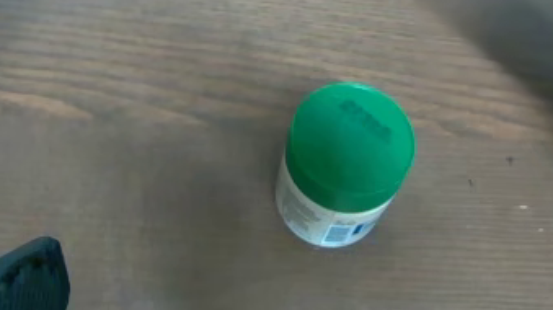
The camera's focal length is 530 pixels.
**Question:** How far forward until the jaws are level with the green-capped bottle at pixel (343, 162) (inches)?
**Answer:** 5.9

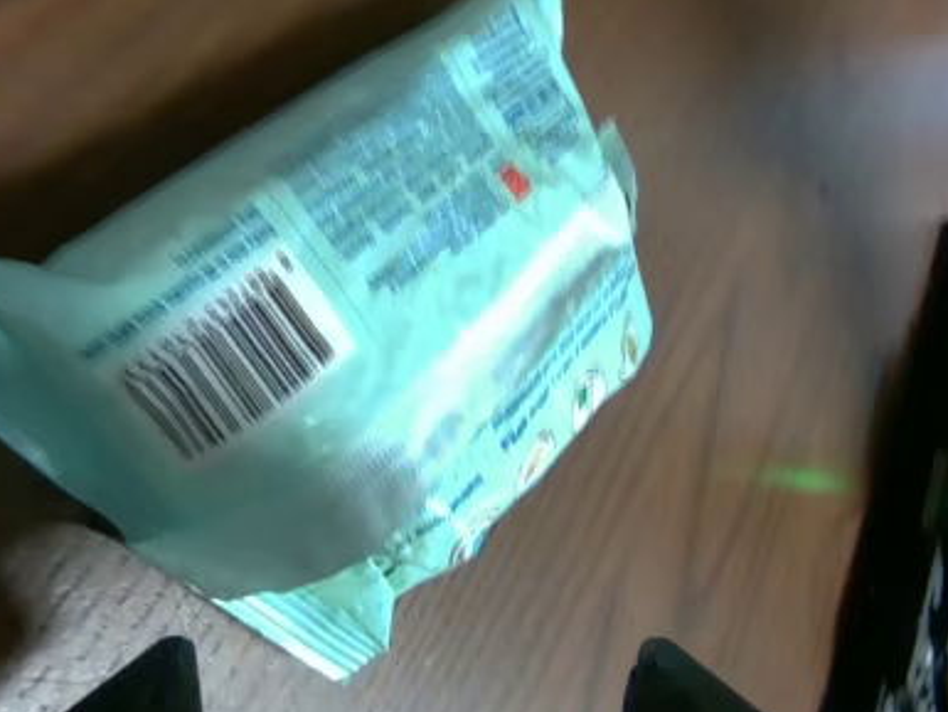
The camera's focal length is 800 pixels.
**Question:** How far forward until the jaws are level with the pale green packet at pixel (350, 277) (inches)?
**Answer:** 1.1

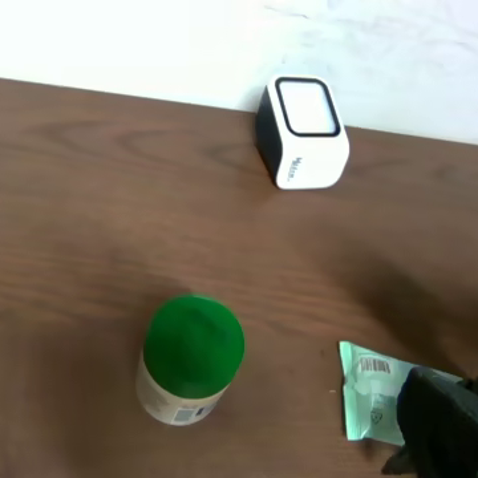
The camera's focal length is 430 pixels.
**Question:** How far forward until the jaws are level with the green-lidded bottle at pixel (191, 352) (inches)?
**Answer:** 5.7

